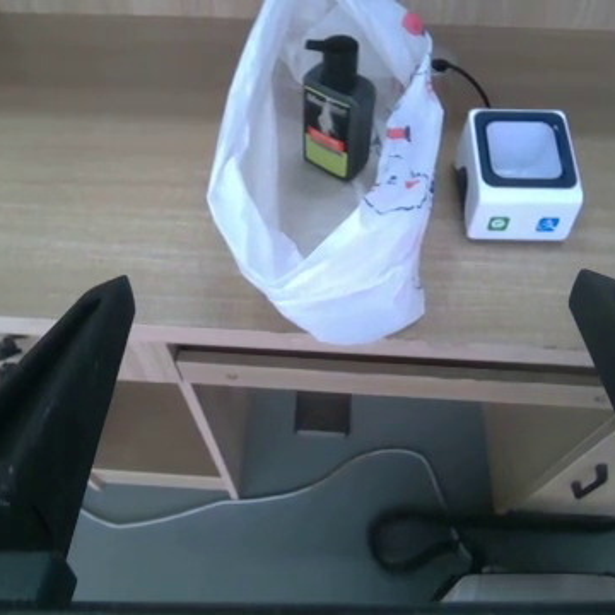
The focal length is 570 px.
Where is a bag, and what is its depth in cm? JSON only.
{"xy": [323, 204], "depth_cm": 55.8}
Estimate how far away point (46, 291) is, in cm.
50.3
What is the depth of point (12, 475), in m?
0.08
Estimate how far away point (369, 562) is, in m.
1.04
